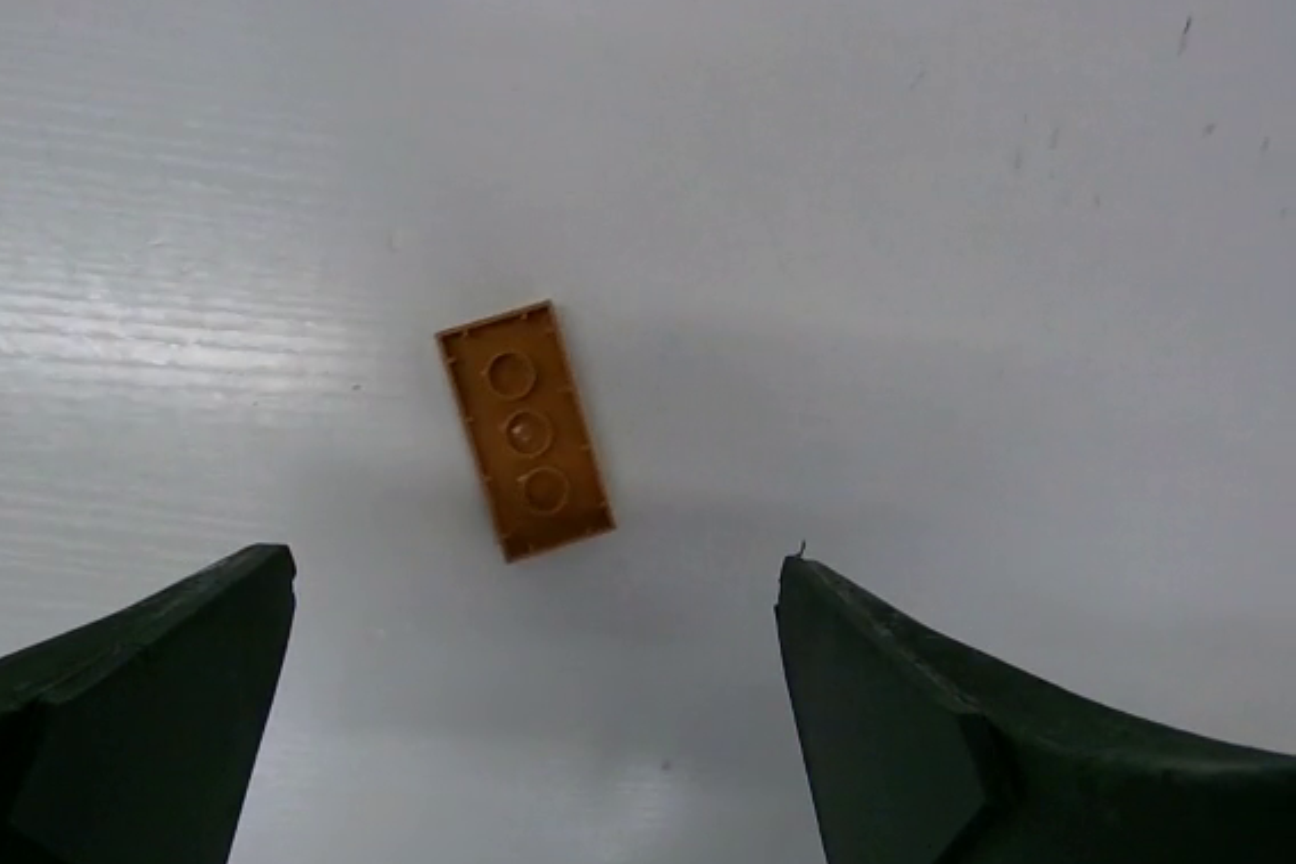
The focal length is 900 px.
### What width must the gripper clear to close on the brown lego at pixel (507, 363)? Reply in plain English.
Looks like 3.1cm.

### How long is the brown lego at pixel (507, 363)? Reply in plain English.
It measures roughly 6.4cm.

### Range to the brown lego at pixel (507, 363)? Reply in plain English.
The depth is 24.0cm.

